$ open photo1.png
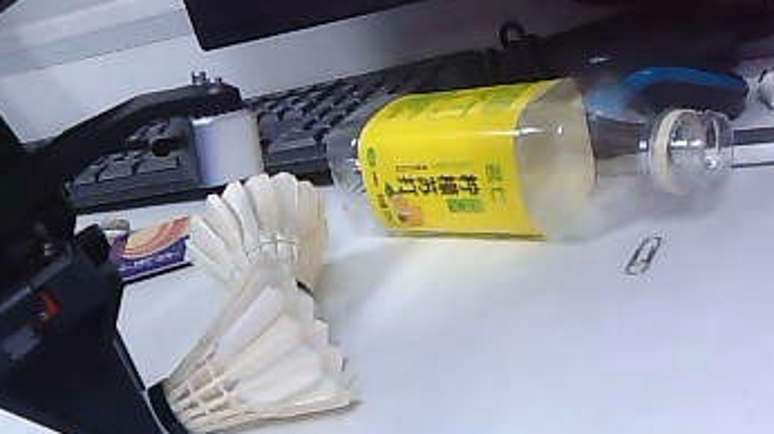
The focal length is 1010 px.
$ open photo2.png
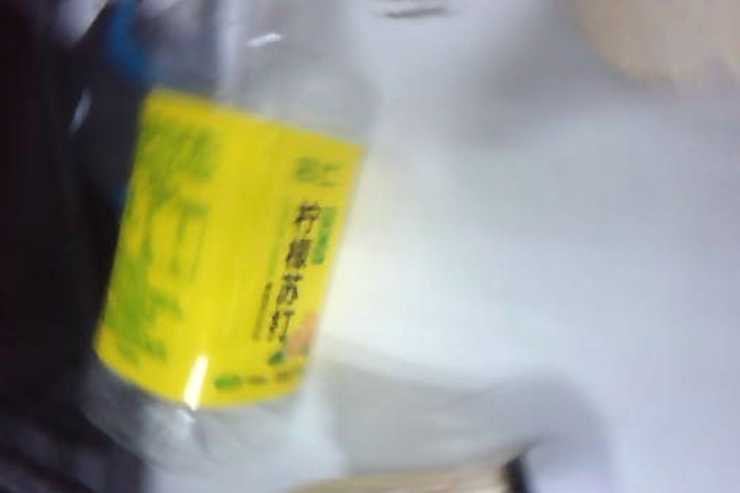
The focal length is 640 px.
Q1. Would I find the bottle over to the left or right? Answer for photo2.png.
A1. left

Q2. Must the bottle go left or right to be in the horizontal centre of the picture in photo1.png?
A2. left

